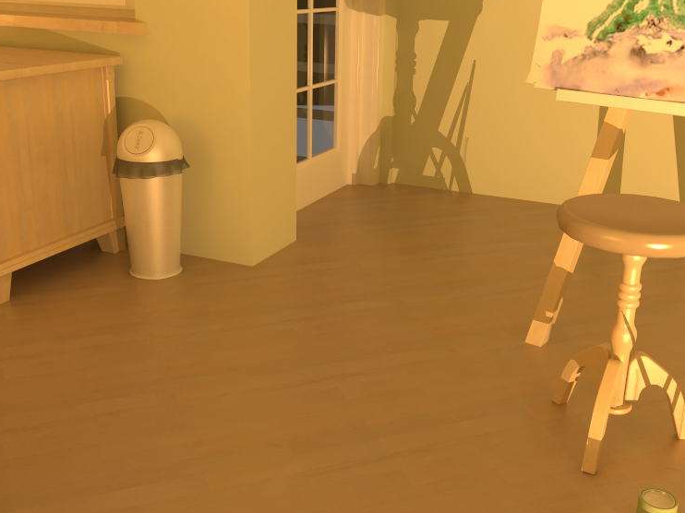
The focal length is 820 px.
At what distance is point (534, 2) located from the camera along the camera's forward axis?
143 inches

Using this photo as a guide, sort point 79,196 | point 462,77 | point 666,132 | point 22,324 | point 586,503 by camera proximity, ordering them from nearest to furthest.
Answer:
point 586,503, point 22,324, point 79,196, point 666,132, point 462,77

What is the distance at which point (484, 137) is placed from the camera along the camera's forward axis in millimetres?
3916

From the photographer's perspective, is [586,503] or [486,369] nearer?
[586,503]

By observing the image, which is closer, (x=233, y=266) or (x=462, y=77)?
(x=233, y=266)

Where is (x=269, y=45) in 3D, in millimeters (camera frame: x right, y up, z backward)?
(-256, 735, -2838)

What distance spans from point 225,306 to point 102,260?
2.12 ft

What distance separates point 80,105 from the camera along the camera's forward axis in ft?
9.25

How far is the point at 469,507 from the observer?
65.9 inches

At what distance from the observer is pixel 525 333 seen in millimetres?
2473

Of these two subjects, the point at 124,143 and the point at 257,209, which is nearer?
the point at 124,143

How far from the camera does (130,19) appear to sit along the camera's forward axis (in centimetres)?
297

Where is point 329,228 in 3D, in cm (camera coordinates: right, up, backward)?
(-6, 12, -343)

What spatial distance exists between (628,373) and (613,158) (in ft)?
2.18

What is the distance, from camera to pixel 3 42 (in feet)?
10.4

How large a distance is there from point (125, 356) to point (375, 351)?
69cm

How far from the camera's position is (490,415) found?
2.02 meters

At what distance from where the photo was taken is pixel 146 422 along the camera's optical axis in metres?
1.97

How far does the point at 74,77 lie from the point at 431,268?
141 centimetres

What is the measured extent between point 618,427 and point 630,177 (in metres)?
1.99

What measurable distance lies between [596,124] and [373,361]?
1.97 meters

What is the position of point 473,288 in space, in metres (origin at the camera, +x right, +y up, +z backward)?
(0.45, -0.11, -2.82)

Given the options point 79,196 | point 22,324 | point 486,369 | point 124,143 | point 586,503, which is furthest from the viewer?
point 79,196
